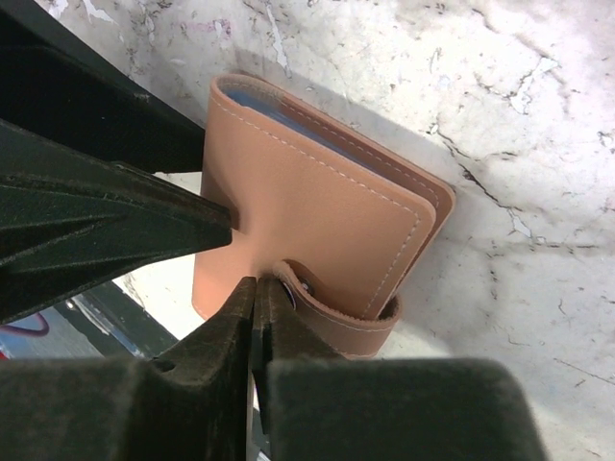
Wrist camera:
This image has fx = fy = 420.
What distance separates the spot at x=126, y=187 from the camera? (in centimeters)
About 10.4 centimeters

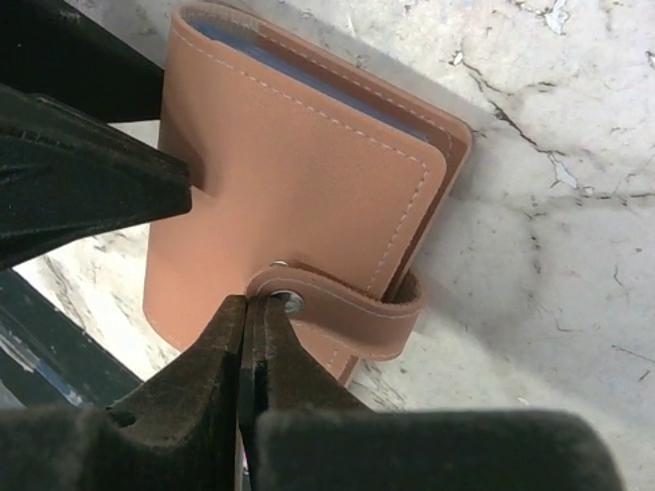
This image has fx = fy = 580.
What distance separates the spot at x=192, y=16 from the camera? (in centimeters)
About 13.7 centimeters

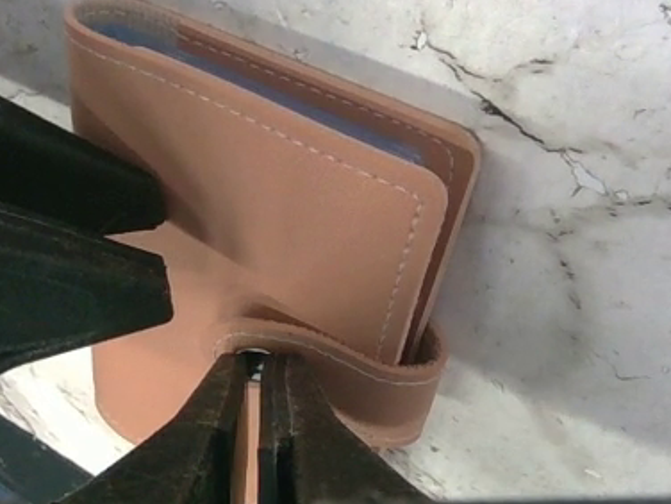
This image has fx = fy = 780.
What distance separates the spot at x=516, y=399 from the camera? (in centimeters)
About 14.9 centimeters

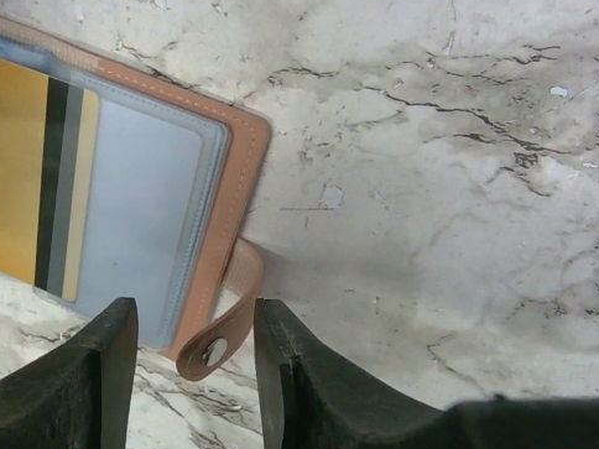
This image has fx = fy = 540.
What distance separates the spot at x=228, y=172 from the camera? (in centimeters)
About 17.1 centimeters

